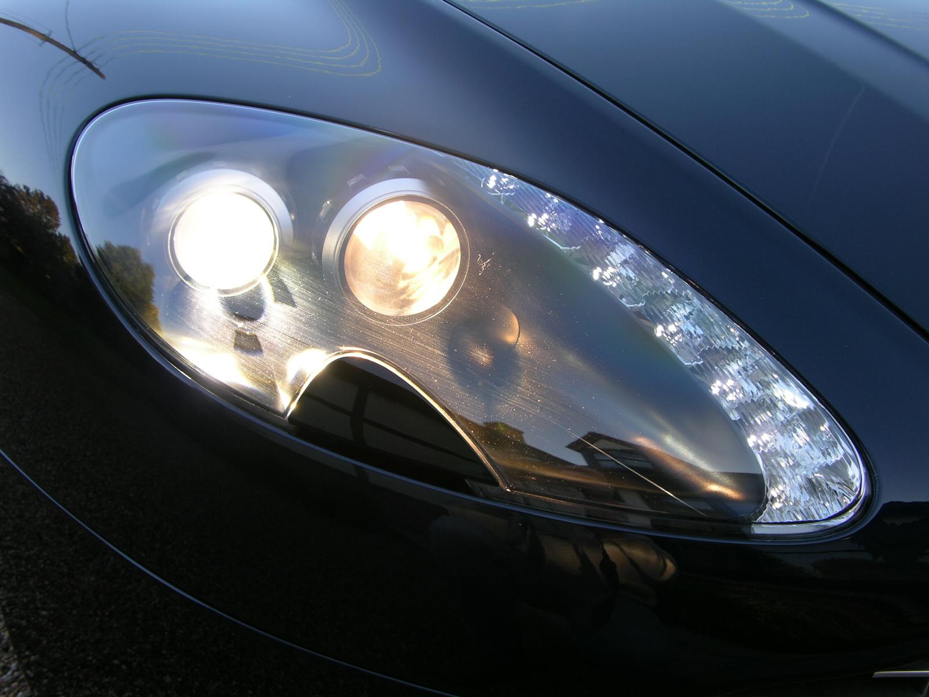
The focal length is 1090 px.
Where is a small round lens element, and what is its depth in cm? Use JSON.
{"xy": [402, 258], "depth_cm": 64.9}
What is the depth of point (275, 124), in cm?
67.7
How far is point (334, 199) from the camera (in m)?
0.66
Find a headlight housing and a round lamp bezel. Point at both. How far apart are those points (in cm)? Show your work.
Headlight housing: at (457, 317), depth: about 64.4 cm
Round lamp bezel: at (356, 216), depth: about 65.4 cm
Offset in the image plane: about 8.6 cm
Depth offset = 65.4 - 64.4 = 1.0 cm
Total distance = sqrt(offset in the image plane^2 + depth offset^2) = sqrt(8.6^2 + 1.0^2) = 8.7 cm
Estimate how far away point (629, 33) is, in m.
0.77
